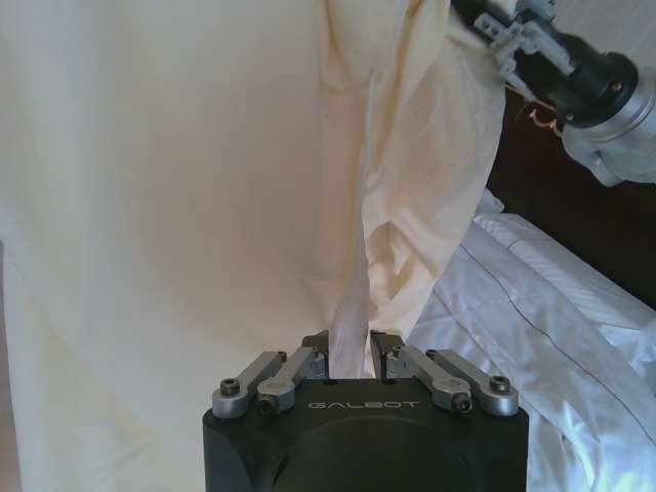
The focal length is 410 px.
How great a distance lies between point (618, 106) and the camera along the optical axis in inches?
13.65

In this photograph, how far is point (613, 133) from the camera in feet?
1.191

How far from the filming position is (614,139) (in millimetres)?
368

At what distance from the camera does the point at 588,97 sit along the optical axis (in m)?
0.345

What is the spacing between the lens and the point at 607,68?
13.31 inches
